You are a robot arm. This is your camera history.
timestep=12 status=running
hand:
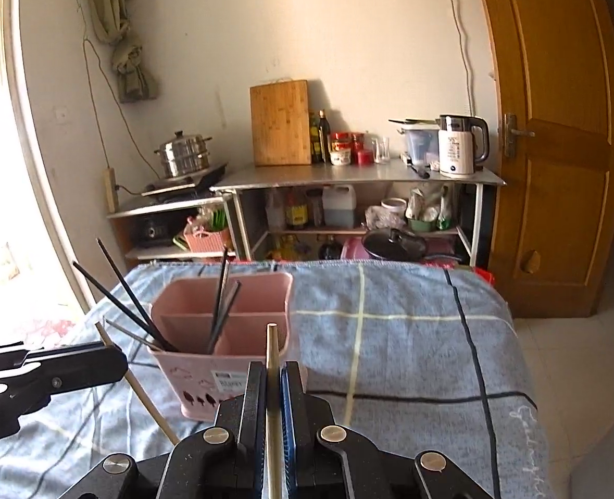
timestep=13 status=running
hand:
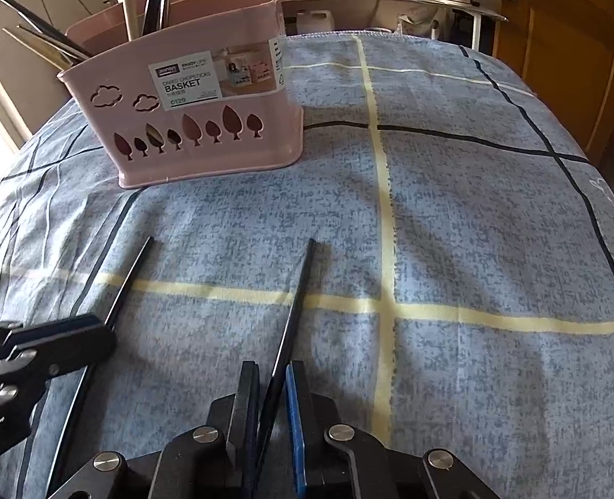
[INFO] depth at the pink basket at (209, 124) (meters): 0.2
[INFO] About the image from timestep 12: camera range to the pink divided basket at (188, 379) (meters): 0.3
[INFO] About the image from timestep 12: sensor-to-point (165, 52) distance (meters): 1.5
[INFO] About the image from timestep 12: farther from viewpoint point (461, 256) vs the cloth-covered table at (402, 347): point (461, 256)
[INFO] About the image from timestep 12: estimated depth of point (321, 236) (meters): 1.7
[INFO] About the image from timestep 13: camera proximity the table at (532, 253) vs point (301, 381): point (301, 381)
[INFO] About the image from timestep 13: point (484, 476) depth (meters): 0.1
